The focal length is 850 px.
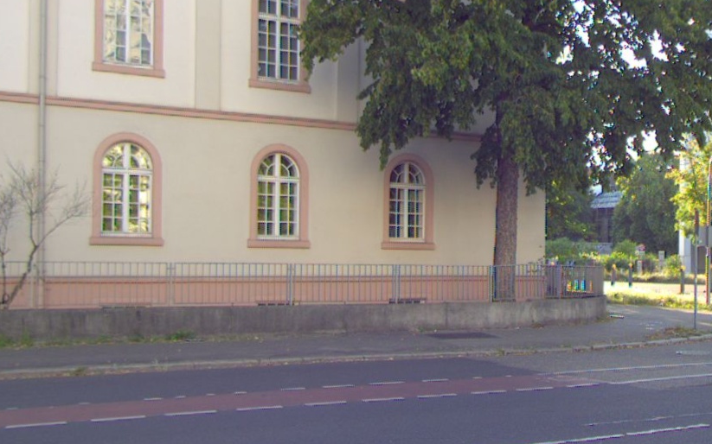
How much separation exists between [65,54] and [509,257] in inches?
486

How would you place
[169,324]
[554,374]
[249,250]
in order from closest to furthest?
1. [554,374]
2. [169,324]
3. [249,250]

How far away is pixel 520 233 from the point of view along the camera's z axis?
2425 centimetres

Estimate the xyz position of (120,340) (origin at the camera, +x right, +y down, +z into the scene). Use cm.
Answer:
(-391, 195, 1494)

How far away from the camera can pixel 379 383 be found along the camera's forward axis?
34.3ft

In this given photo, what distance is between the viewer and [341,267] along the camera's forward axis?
22120 millimetres

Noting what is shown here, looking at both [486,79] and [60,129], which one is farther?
[60,129]

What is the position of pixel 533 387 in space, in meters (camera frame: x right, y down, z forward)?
(2.12, 1.89, 9.92)

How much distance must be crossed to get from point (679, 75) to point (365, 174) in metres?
8.25

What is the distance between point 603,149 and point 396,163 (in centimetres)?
581

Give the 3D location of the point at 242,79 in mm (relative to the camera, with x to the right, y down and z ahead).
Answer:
(-2680, -3348, 21374)

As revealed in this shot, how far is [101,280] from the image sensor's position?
19.9 meters

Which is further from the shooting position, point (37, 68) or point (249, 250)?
point (249, 250)

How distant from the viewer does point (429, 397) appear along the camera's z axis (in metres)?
9.38

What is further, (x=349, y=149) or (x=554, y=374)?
(x=349, y=149)

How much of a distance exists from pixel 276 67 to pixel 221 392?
13.2 metres

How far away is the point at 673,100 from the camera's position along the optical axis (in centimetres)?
1849

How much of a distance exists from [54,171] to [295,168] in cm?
548

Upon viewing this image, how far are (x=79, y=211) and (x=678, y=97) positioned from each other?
13586 mm

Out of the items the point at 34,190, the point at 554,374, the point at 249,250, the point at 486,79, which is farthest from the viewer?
the point at 249,250

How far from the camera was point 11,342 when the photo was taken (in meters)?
14.7

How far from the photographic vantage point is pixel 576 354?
14093 mm

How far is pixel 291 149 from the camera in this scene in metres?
21.7
